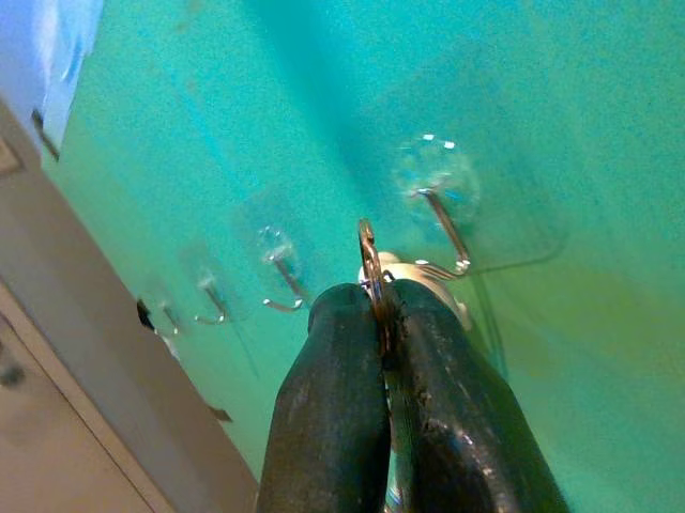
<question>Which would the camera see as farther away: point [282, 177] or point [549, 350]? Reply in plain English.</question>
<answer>Point [282, 177] sits farther back.</answer>
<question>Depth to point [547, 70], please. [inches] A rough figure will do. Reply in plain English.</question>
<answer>Approximately 4 in.</answer>
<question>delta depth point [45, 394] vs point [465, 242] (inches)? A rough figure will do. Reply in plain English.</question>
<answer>34 in behind.</answer>
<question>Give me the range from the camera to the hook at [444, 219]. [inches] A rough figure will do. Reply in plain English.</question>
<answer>It's 6 in away.</answer>
